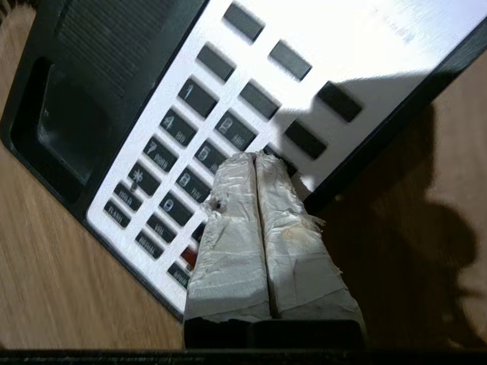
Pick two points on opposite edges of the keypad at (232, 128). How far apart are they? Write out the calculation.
Physical size ≈ 1.5 cm
Edge pixels: (221, 119), (249, 143)
Size in pixels = sqrt((249 - 221)^2 + (143 - 119)^2) = 37 px
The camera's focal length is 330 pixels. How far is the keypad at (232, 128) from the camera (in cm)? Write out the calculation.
Distance = focal length * physical size / size in pixels = 330 * 1.5 / 37 = 13.4 cm
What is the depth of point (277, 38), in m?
0.115
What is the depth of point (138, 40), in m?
0.134
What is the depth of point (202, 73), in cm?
12.8
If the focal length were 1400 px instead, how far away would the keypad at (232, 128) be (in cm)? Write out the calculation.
Distance = focal length * physical size / size in pixels = 1400 * 1.5 / 37 = 56.8 cm
